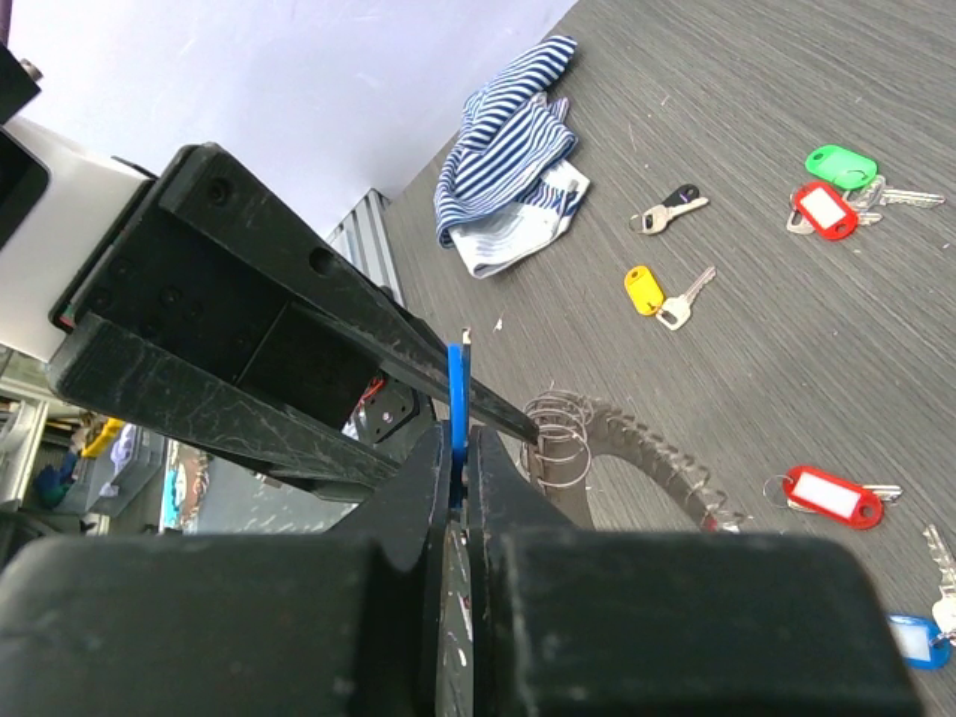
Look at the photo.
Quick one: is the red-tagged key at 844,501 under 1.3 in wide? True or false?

true

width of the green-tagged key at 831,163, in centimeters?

2.4 cm

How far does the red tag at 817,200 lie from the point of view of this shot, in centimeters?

37.7 cm

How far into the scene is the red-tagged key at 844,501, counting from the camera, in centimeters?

30.6 cm

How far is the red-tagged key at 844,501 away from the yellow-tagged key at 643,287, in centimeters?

20.5 cm

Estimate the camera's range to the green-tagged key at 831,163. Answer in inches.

15.0 in

